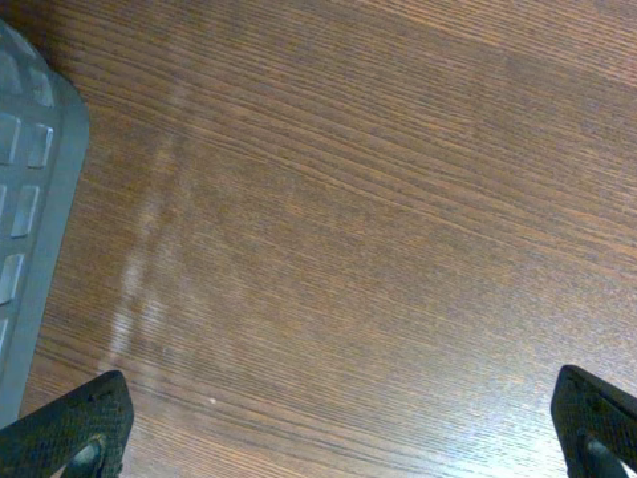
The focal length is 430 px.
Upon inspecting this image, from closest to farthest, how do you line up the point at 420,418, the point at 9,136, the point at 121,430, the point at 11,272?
the point at 121,430 → the point at 9,136 → the point at 11,272 → the point at 420,418

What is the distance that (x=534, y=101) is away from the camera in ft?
0.78

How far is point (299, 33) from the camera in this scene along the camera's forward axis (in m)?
0.25

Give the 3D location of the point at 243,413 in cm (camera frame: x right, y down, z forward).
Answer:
(-4.7, 10.9, 27.2)

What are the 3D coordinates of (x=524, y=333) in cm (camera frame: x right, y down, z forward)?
(12.2, 5.6, 24.6)

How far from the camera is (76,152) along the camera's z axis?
26.2 cm

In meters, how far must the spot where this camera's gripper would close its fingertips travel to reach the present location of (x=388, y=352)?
0.17

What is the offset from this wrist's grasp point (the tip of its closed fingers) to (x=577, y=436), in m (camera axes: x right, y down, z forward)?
(0.047, 0.006, -0.012)

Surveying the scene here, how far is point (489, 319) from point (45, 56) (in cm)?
31.3

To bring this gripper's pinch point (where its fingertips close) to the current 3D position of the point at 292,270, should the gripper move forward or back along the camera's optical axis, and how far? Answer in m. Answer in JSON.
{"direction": "forward", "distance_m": 0.167}

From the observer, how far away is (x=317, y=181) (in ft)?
0.84

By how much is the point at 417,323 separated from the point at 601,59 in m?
0.18

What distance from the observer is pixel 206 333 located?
0.893ft

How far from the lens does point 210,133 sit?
0.26 meters

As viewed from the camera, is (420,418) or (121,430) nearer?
(121,430)

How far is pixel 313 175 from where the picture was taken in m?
0.26

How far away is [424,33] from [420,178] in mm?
82

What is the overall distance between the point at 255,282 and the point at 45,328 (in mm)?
143

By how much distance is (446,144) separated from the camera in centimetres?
24.5

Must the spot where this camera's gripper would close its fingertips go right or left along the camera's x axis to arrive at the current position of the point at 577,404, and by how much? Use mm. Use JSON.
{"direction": "right", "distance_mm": 47}

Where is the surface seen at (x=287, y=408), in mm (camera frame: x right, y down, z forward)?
(-19, 105, 268)

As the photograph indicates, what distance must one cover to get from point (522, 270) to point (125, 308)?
0.24 meters

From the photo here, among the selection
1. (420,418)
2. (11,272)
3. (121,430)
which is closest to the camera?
(121,430)

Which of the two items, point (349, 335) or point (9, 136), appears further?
point (349, 335)

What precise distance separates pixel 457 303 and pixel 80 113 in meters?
0.25

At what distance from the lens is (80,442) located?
8.0 cm
